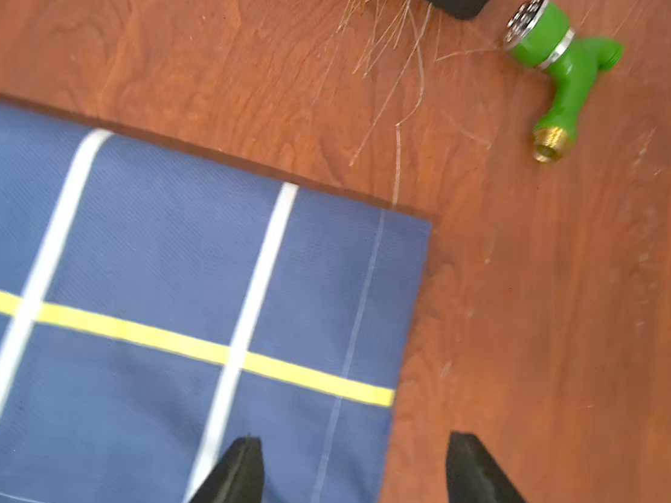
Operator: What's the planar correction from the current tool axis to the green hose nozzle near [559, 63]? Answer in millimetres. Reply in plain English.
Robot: You'd move 138mm to the right and 59mm up.
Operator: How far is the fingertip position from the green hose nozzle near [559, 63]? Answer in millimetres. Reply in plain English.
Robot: It's 290mm.
